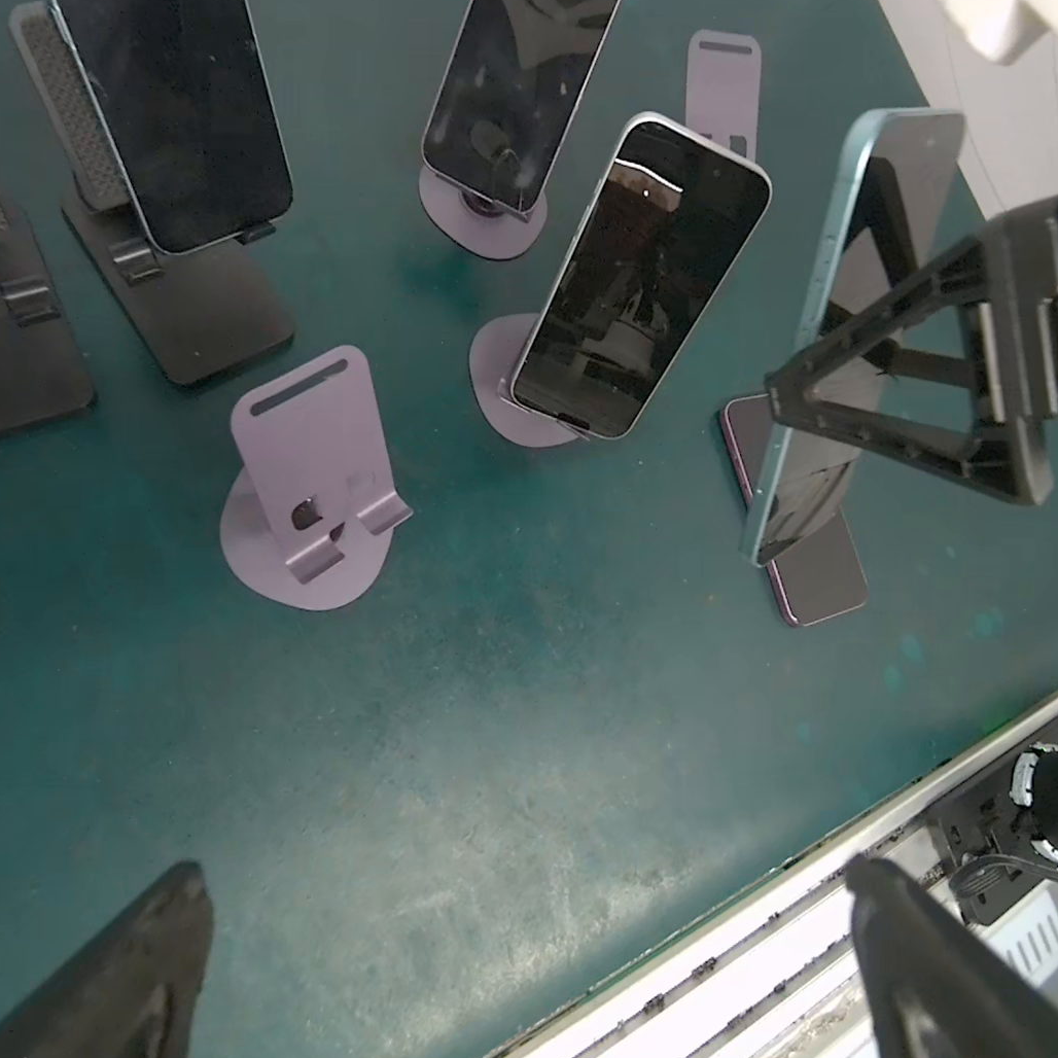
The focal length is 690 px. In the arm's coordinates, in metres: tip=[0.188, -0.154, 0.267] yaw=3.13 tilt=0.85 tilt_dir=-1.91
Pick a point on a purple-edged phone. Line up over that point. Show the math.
Purple-edged phone: pixel (819, 580)
Where the gripper would land: (329, 805)
Error right in the picture ≈ 0.304 m
Error up in the picture ≈ 0.122 m
Picture right, in the arm's axes = (cos(yaw), sin(yaw)) = (cos(3.13), sin(3.13)) = (-1.000, 0.012)
Picture up, in the arm's axes = (-sin(yaw), cos(yaw)) = (-0.012, -1.000)
Move = error right × picture right + error up × picture up = 0.304 × (-1.000, 0.012) + 0.122 × (-0.012, -1.000) = (-0.305, -0.118) m
New position = tip + move = (0.188, -0.154) + (-0.305, -0.118) = (-0.117, -0.272) m
Distance to move = √((-0.305)² + (-0.118)²) = 0.327 m
Lined up to begin with (within 0.02 m)? 0.327 ≥ 0.02, so no
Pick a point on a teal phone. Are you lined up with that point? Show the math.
Teal phone: pixel (878, 198)
Where the gripper would land: (329, 805)
Error right in the picture ≈ 0.121 m
Error up in the picture ≈ 0.165 m
Picture right, in the arm's axes = (cos(yaw), sin(yaw)) = (cos(3.13), sin(3.13)) = (-1.000, 0.012)
Picture up, in the arm's axes = (-sin(yaw), cos(yaw)) = (-0.012, -1.000)
Move = error right × picture right + error up × picture up = 0.121 × (-1.000, 0.012) + 0.165 × (-0.012, -1.000) = (-0.123, -0.164) m
New position = tip + move = (0.188, -0.154) + (-0.123, -0.164) = (0.065, -0.318) m
Distance to move = √((-0.123)² + (-0.164)²) = 0.205 m
Lined up (within 0.02 m)? 0.205 ≥ 0.02, so no
